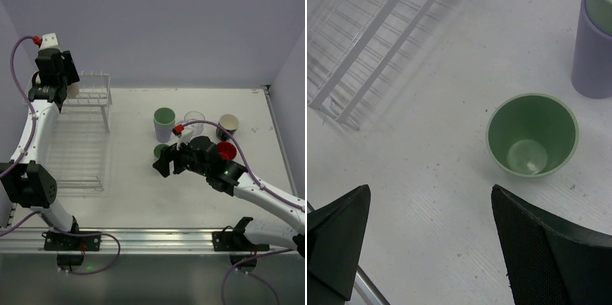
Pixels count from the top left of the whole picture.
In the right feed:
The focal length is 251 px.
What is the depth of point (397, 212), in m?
0.36
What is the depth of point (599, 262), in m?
0.05
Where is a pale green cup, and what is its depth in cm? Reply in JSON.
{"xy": [532, 134], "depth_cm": 30.0}
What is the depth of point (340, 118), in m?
0.37
